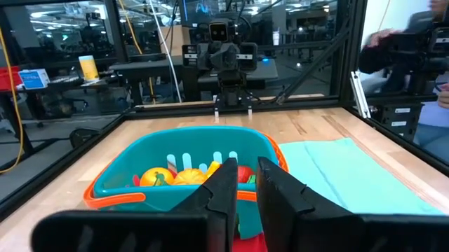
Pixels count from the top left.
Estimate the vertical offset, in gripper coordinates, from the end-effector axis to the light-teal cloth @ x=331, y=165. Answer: 6.1 in down.
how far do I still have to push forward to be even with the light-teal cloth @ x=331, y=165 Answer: 11.1 in.
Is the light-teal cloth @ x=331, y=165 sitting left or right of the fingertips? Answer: Right.
